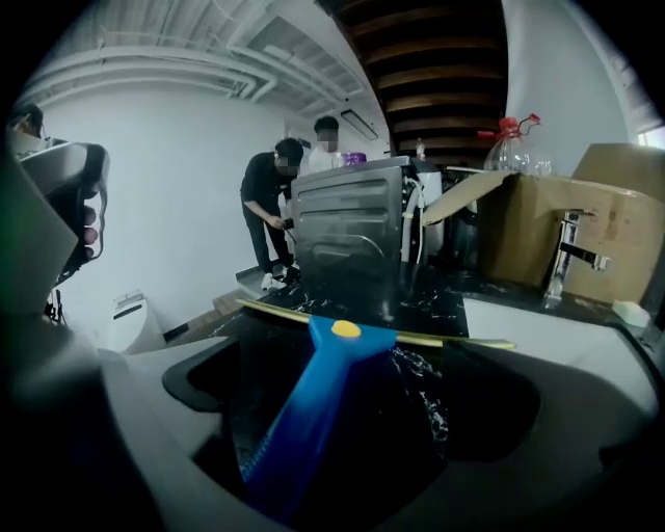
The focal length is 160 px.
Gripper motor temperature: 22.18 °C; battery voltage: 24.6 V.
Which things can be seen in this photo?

The photo shows people, a cardboard box, a chrome tap, a blue tool with a yellow spot, a metallic grey box-shaped object, a clear plastic item with a red top, white ceiling pipes and wooden stairs.

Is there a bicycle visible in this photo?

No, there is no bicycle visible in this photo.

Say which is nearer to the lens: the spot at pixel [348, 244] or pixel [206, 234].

The spot at pixel [348, 244].

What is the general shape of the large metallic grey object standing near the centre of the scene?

The large metallic grey object is generally box-shaped.

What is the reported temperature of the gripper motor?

22.18 °C

